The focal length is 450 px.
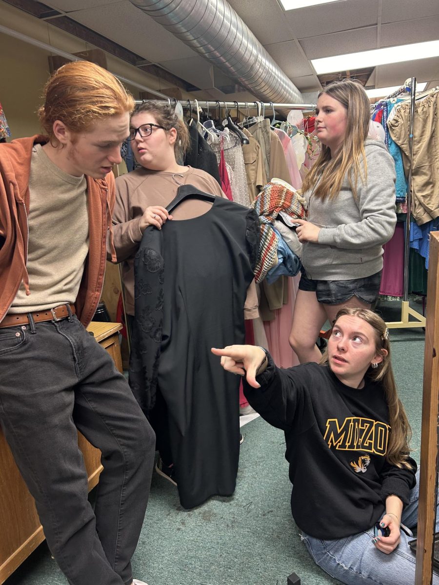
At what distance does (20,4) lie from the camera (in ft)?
10.0

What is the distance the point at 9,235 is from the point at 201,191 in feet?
3.03

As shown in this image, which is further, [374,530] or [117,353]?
[117,353]

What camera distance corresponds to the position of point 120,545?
1241 mm

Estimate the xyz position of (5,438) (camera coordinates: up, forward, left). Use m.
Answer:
(-0.39, 1.21, 0.57)

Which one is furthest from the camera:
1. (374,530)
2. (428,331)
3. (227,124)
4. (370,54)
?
(370,54)

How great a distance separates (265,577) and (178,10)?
2.81 m

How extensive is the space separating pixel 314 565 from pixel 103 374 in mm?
913

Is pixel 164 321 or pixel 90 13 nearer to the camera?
pixel 164 321

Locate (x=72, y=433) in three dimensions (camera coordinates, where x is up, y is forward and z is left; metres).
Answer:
(-0.35, 1.13, 0.37)

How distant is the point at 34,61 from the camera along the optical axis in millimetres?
3207

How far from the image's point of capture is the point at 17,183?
100 cm

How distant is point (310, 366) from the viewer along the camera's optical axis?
1402 mm

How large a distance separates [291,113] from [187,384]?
2.59 meters

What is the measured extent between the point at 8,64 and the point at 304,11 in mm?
2394

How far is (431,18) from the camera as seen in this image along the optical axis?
4.12 metres

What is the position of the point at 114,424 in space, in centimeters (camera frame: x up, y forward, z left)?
(-36, 122, 28)

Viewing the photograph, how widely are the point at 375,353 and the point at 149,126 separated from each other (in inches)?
45.9

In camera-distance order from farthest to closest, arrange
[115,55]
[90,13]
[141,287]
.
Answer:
[115,55] → [90,13] → [141,287]

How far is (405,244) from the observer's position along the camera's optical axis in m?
3.35

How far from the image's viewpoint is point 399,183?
331cm

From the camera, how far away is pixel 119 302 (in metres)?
3.19

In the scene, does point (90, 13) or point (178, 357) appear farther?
point (90, 13)
